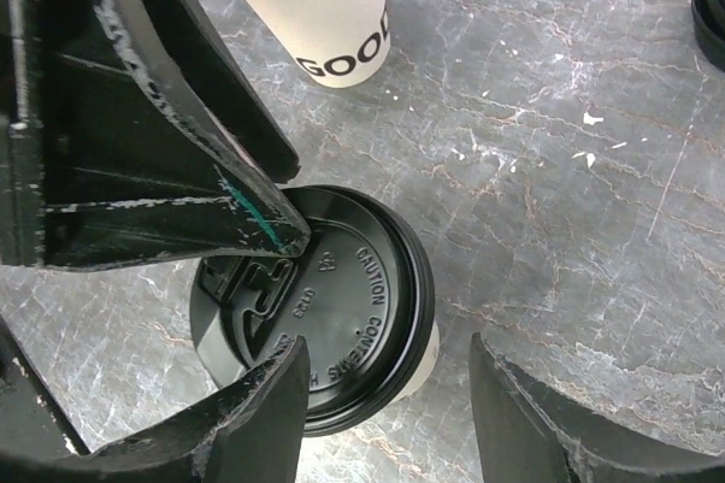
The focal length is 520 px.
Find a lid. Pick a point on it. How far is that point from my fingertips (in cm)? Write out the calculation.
Where the fingertips would meet: at (388, 349), depth ≈ 15.0 cm
Lid: at (337, 295), depth ≈ 17.6 cm
Forward = object depth − fingertip depth = 17.6 − 15.0 = 2.6 cm
Right of the fingertips ≈ -1.7 cm
Down from the fingertips ≈ -1.5 cm
Straight-line distance = √(forward² + right² + down²) = √(2.6² + (-1.7)² + (-1.5)²) = 3.4 cm
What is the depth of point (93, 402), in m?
0.327
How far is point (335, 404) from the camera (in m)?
0.168
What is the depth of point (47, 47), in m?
0.106
